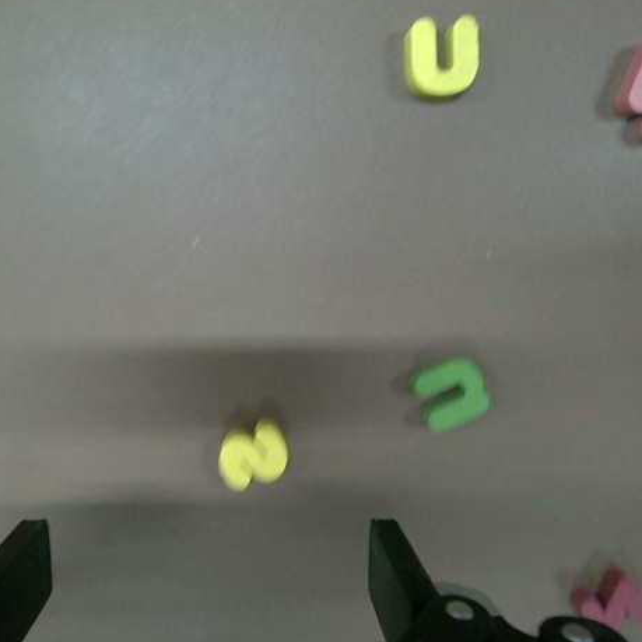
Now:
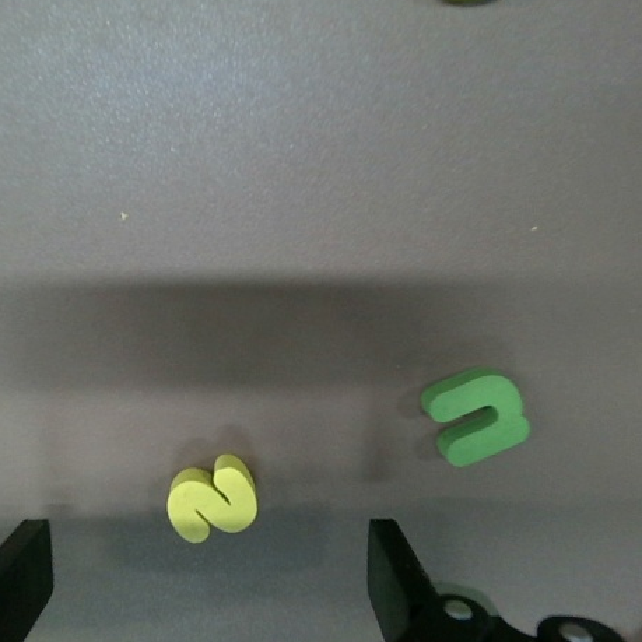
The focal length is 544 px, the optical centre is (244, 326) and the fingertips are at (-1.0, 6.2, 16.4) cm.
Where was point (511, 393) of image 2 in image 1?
[475, 374]
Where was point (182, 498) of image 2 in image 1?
[230, 455]
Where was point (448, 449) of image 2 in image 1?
[428, 419]
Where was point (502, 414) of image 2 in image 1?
[468, 391]
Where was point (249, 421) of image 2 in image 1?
[282, 394]
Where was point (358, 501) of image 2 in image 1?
[363, 461]
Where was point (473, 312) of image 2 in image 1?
[445, 319]
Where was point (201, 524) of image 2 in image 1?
[243, 476]
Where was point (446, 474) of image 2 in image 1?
[428, 440]
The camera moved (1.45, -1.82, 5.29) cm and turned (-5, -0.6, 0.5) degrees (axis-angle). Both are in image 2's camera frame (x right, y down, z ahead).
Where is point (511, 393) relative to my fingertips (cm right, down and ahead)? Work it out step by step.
Match in image 1: (475, 374)
Lens distortion: small
Corrected for the turn = (475, 374) rotated by (5, 0.6, -0.5) degrees = (481, 324)
Shift in y = 324 - 393 = -69 px
Pixels from centre = 324 - 326 = -2 px
Depth = (focal length * move down - pixels from centre * move ahead) / shift = (544 * (-1.82) - (-2) * 5.29) / (-69) = (-990.08 - (-10.58)) / (-69) = -979.5 / (-69) = 14.2 cm
Right of the camera = (x - centre x) * depth / focal length = (511 - 244) * 14.2 / 544 = 7.0 cm
Down from the camera = (y - centre y) * depth / focal length = (393 - 326) * 14.2 / 544 = 1.7 cm
Offset = (right, down, depth) - fingertips = (7.0, 1.7, 14.2) - (-1.0, 6.2, 16.4) = (8.0, -4.5, -2.2) cm
Between the fingers? no
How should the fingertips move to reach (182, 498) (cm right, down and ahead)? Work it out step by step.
Match in image 1: (230, 455)
Lens distortion: small
Corrected for the turn = (230, 455) rotated by (5, 0.6, -0.5) degrees = (237, 406)
Shift in y = 406 - 498 = -92 px
Pixels from centre = 406 - 326 = 80 px
Depth = (focal length * move down - pixels from centre * move ahead) / shift = (544 * (-1.82) - 80 * 5.29) / (-92) = (-990.08 - 423.2) / (-92) = -1413.28 / (-92) = 15.4 cm
Right of the camera = (x - centre x) * depth / focal length = (182 - 244) * 15.4 / 544 = -1.8 cm
Down from the camera = (y - centre y) * depth / focal length = (498 - 326) * 15.4 / 544 = 4.9 cm
Offset = (right, down, depth) - fingertips = (-1.8, 4.9, 15.4) - (-1.0, 6.2, 16.4) = (-0.8, -1.3, -1.0) cm
Between the fingers? maybe
